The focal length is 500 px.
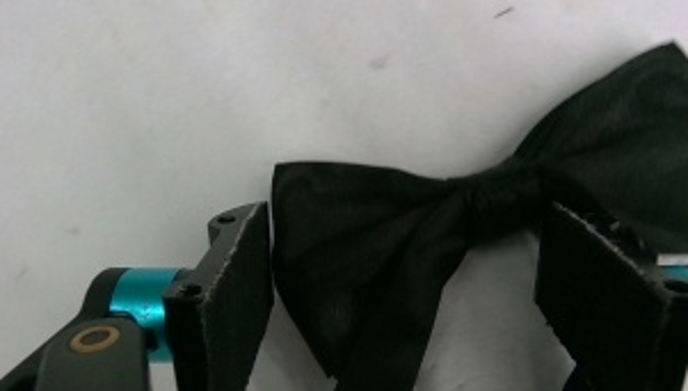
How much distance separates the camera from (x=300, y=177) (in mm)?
91

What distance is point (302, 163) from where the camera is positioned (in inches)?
3.62

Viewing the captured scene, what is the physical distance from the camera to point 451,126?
0.382ft

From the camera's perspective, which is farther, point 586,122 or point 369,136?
point 369,136

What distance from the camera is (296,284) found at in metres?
0.087

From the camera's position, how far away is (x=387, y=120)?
117 mm

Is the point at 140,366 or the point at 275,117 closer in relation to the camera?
the point at 140,366

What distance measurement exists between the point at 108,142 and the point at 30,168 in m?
0.019

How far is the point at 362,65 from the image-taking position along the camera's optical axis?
0.393 feet

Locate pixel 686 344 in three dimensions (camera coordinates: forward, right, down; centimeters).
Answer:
(6.0, 4.3, 1.9)

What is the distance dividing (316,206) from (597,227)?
0.047 m

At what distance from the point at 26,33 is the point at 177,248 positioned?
6.5cm

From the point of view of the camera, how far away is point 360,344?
0.085 metres

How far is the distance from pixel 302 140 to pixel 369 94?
0.019 m

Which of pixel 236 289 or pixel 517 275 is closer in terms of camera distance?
pixel 236 289

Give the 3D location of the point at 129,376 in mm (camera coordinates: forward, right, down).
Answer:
(53, -23, 20)

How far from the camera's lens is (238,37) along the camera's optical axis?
12.2 centimetres

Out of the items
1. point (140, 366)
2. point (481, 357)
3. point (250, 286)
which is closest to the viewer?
point (140, 366)

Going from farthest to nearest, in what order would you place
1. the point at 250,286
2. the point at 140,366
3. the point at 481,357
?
the point at 481,357 > the point at 250,286 > the point at 140,366

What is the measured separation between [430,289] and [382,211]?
1.6 cm

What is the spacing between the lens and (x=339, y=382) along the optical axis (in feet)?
0.279

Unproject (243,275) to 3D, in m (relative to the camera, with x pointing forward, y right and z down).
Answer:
(0.077, -0.016, 0.013)
